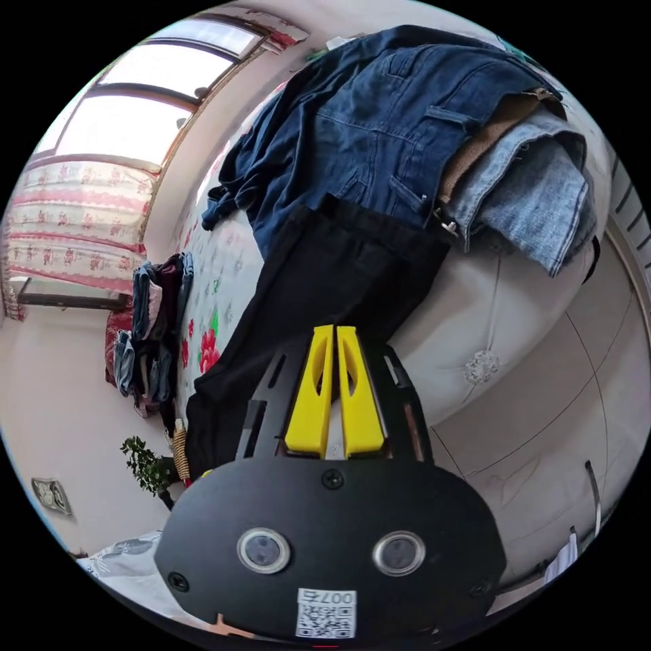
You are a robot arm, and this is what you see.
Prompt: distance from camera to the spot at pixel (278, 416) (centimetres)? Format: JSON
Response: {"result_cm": 6.8}

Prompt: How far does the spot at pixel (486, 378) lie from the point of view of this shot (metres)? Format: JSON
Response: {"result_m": 0.135}

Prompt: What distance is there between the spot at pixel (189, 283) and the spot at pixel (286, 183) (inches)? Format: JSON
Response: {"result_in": 25.1}

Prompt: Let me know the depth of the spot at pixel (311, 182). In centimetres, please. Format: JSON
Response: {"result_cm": 24.7}

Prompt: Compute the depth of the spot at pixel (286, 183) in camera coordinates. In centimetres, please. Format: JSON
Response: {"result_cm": 28.1}

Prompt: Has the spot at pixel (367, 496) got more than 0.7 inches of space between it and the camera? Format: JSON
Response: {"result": true}

